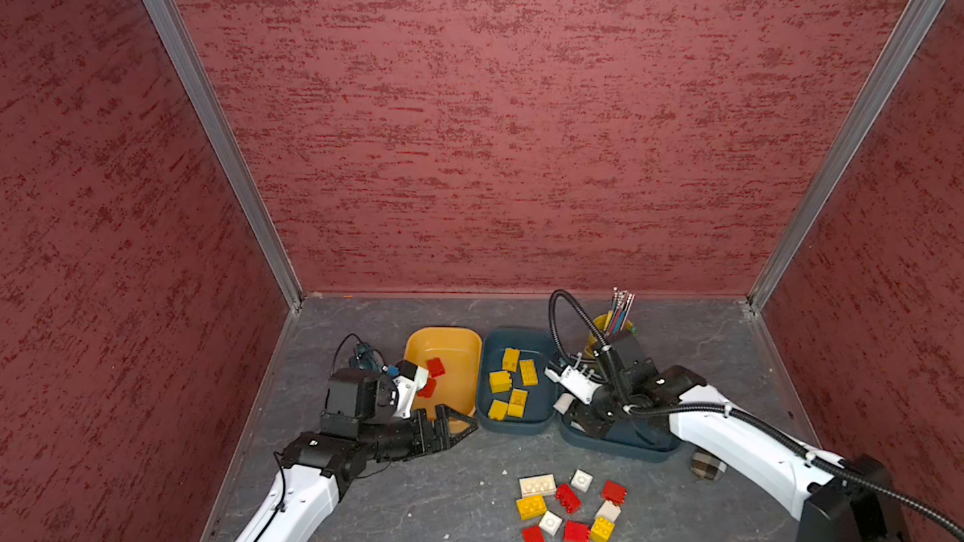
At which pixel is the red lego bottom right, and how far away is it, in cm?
(577, 536), 84.9 cm
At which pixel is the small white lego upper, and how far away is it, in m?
(580, 479), 0.925 m
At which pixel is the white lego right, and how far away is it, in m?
(609, 510), 0.882 m
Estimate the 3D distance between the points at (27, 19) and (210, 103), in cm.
32.0
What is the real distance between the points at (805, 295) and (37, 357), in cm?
135.7
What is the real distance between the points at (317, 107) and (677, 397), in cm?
82.1
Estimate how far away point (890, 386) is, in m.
0.854
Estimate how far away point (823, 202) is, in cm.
104.0
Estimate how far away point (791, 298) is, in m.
1.166
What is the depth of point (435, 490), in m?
0.916
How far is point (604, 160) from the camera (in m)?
0.989
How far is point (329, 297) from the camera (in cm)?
125.8
